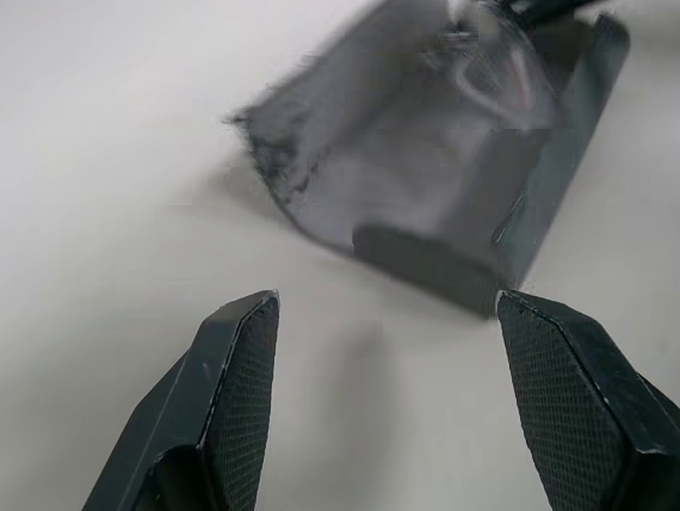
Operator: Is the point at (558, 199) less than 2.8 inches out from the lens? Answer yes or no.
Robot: No.
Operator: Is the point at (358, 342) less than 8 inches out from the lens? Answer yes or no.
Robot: Yes.
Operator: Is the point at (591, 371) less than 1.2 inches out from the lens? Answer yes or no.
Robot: No.
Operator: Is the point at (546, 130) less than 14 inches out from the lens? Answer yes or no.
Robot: Yes.
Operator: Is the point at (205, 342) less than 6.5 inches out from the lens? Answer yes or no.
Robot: Yes.
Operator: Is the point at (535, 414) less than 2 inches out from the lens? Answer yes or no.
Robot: No.
